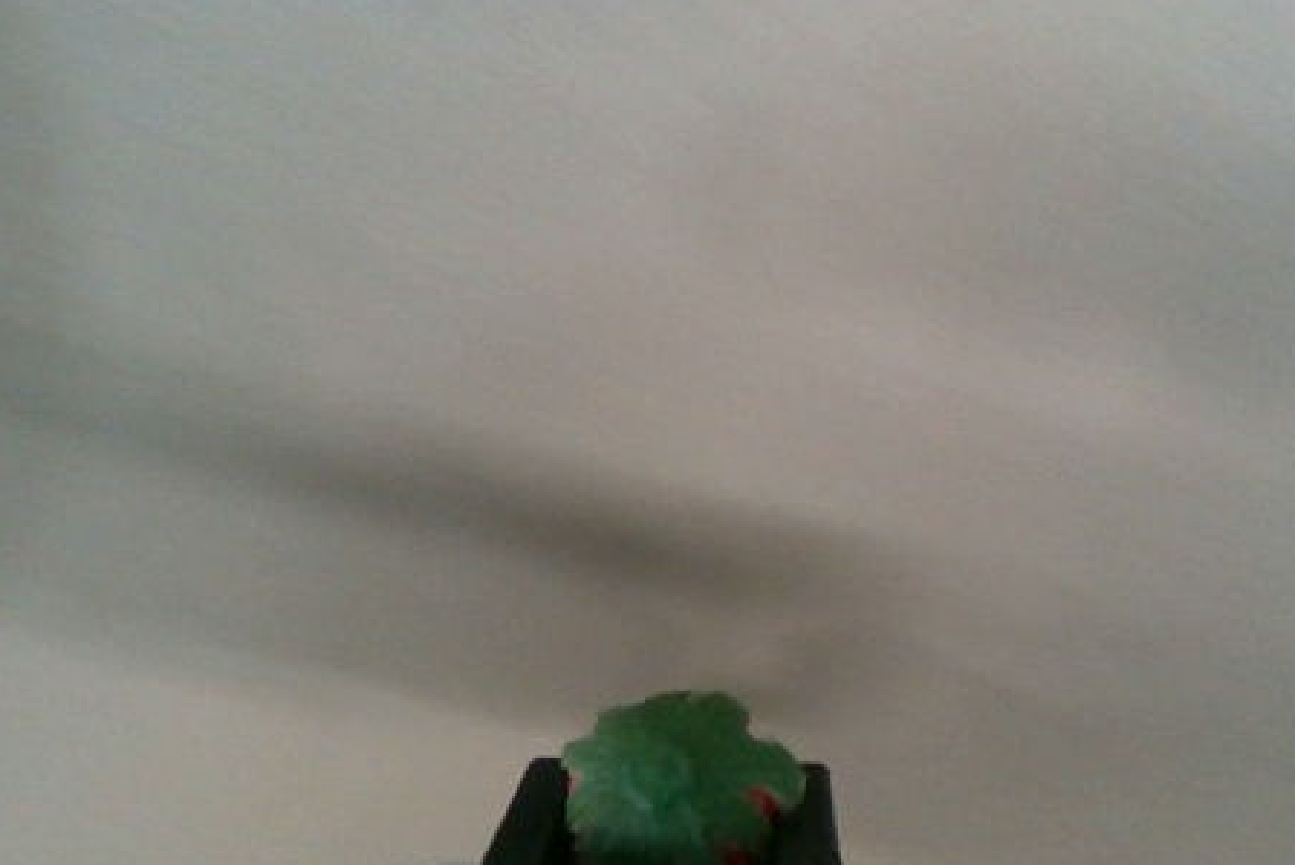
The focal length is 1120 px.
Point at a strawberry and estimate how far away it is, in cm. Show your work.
Position in the image: (674, 808)
Endpoints: (571, 829), (776, 819)
Size in pixels = √((776 − 571)² + (829 − 819)²) = 205 px
Real size ≈ 2.6 cm
Distance from the camera = focal length × real size ÷ size in pixels = 1120 × 2.6 ÷ 205 = 14.2 cm
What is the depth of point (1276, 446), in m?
0.157
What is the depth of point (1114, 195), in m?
0.147
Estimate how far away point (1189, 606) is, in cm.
16.7
